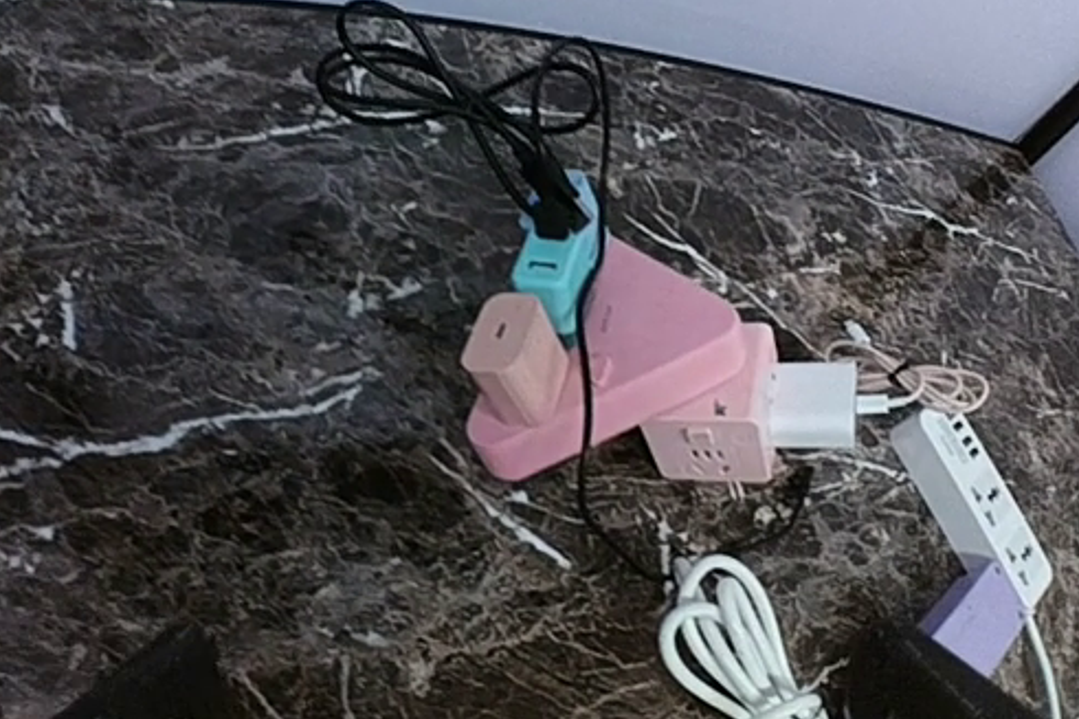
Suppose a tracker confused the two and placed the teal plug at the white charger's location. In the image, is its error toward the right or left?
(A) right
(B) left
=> A
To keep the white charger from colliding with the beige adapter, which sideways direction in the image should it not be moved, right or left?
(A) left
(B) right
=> A
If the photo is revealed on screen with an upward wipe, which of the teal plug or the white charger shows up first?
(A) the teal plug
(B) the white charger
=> B
